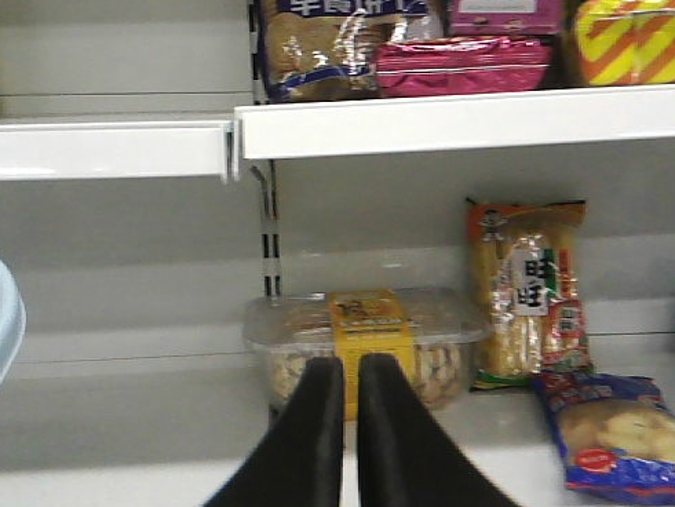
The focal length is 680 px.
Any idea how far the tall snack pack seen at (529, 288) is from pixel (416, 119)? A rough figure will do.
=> 37 centimetres
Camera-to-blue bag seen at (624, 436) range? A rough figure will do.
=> 54 centimetres
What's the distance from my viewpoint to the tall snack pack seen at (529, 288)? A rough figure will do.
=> 71 centimetres
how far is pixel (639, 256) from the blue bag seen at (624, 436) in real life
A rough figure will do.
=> 30 centimetres
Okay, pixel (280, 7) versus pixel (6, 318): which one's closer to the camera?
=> Pixel (6, 318)
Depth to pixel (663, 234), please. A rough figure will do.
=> 77 centimetres
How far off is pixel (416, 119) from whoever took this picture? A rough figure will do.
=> 39 centimetres
